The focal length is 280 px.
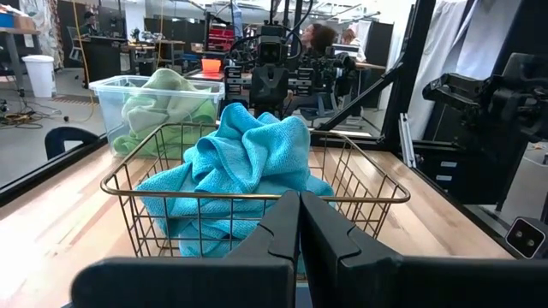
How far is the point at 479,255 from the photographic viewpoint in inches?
15.28

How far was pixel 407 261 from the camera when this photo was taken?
0.039 metres

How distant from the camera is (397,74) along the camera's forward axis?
0.707m

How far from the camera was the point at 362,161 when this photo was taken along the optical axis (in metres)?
0.701

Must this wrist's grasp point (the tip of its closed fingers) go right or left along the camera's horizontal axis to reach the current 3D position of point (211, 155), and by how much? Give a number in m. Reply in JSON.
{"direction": "left", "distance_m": 0.077}

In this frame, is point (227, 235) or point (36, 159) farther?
point (36, 159)

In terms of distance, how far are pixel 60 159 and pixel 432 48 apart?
3.562 meters

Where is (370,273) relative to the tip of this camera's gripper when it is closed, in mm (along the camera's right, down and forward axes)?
(6, 1, -62)

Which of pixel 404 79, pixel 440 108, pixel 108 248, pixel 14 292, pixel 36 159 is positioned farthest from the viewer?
pixel 440 108

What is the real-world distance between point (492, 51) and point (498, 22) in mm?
237

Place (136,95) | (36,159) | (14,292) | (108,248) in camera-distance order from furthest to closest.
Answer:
(36,159), (136,95), (108,248), (14,292)

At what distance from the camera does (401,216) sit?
1.533 ft

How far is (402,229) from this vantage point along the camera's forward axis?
43.1 centimetres

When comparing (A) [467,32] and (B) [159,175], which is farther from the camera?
(A) [467,32]

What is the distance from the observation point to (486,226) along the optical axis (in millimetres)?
443

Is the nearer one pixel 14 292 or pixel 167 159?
pixel 14 292

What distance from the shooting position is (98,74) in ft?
16.503

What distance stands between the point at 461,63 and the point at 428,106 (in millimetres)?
601

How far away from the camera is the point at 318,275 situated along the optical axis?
0.260 ft

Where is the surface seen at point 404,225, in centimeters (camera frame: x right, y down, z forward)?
(20.7, 11.1, 44.4)

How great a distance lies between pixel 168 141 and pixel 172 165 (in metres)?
0.052

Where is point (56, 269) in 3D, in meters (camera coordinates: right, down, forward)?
(-0.241, 0.125, 0.302)

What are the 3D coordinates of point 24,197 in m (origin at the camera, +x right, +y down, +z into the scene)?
(-0.388, 0.063, 0.423)

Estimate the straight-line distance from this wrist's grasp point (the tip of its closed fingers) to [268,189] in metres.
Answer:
0.180

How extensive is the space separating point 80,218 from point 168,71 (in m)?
0.311

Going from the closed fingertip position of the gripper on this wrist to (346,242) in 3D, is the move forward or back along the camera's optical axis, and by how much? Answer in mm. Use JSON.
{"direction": "back", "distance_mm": 44}

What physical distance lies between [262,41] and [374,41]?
441.6 cm
